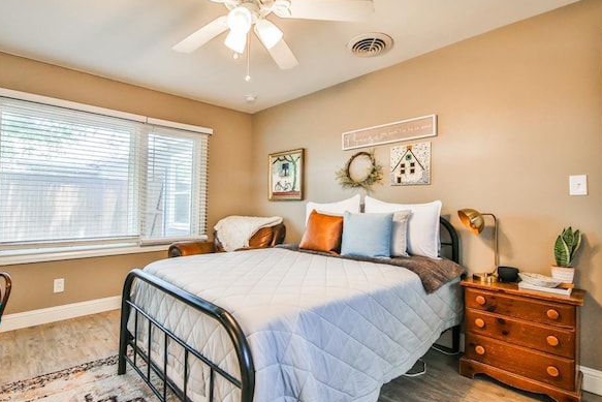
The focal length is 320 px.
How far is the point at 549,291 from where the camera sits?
6.18 feet

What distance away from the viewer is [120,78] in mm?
3275

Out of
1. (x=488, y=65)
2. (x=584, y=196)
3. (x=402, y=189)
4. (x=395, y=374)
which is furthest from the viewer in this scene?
(x=402, y=189)

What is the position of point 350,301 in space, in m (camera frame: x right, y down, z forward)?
(0.23, 0.46, 1.51)

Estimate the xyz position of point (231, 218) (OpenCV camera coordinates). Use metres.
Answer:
(-0.85, 0.22, 3.98)

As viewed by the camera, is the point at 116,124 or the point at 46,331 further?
the point at 116,124

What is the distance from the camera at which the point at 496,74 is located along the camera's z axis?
2401 mm

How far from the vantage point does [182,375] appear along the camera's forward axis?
153 cm

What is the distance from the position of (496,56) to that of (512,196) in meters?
1.03

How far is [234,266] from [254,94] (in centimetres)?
238

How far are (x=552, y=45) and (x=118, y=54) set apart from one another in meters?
3.30

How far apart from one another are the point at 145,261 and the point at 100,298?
540 mm

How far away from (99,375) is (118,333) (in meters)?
0.75

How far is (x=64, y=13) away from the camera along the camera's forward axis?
2170 millimetres

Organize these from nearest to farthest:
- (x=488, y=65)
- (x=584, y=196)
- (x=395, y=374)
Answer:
(x=395, y=374) → (x=584, y=196) → (x=488, y=65)

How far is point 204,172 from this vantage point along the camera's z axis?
13.2 feet

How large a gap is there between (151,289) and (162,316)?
236 millimetres

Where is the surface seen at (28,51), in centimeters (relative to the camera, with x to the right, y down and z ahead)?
(-233, -128, 269)

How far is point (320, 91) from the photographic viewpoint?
365 cm

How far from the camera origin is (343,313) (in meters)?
1.45

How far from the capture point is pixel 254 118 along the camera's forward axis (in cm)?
458

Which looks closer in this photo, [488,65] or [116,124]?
[488,65]

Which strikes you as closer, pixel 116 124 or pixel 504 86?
pixel 504 86
